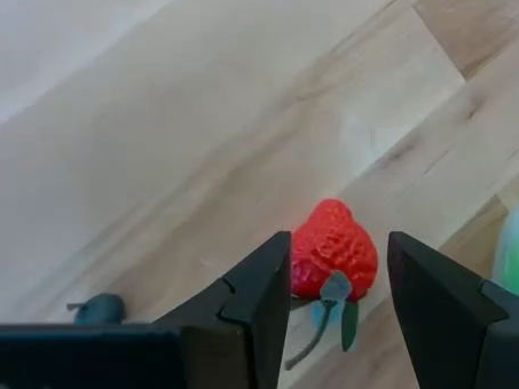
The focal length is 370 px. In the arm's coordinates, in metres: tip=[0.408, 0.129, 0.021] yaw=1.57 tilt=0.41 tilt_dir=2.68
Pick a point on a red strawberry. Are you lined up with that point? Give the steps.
Red strawberry: pixel (333, 257)
Spot straight below the gripper: (336, 244)
Gap right in the image ≈ -0.001 m
Gap up in the image ≈ -0.004 m
Image right, in the arm's axes = (cos(yaw), sin(yaw)) = (cos(1.57), sin(1.57)) = (0.001, 1.000)
Image up, in the arm's axes = (-sin(yaw), cos(yaw)) = (-1.000, 0.001)
Move = gap right × image right + gap up × image up = -0.001 × (0.001, 1.000) + (-0.004) × (-1.000, 0.001) = (0.004, -0.001) m
Goal = tip + move = (0.408, 0.129) + (0.004, -0.001) = (0.412, 0.128) m
Distance to move = √(0.004² + (-0.001)²) = 0.004 m
Lined up (within 0.02 m)? 0.004 < 0.02, so yes
